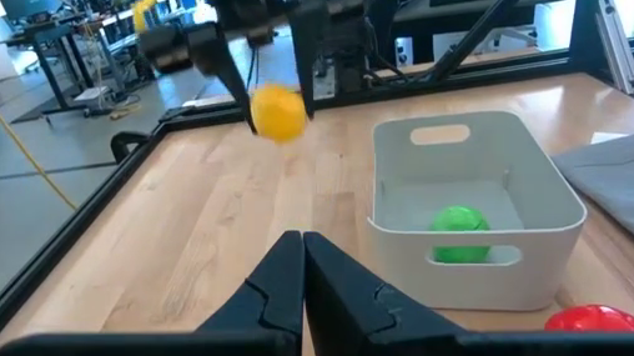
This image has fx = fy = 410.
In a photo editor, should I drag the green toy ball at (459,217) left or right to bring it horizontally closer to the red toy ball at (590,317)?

Right.

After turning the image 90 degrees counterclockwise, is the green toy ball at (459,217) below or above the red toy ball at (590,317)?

Below.

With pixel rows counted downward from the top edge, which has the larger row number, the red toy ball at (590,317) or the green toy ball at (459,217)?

The red toy ball.

